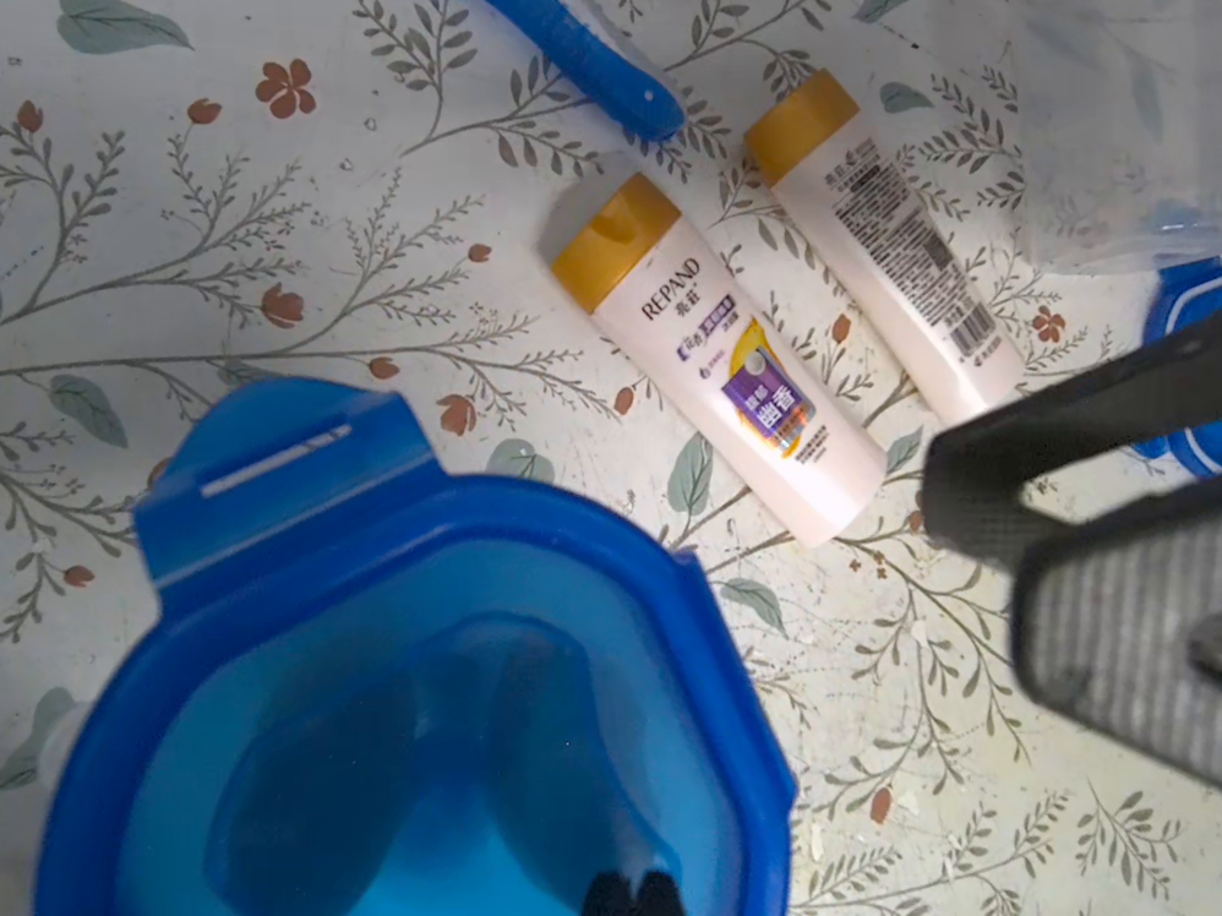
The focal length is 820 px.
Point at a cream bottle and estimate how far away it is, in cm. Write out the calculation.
Pixel: (825, 163)
Opposite edges: (841, 283), (932, 223)
Size in the image = √((932 - 841)² + (283 - 223)²) = 109 px
Physical size ≈ 3.5 cm
Depth = focal length · physical size / size in the image = 820 · 3.5 / 109 = 26.3 cm
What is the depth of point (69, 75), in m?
0.220
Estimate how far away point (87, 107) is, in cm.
22.1
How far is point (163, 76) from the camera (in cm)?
22.7
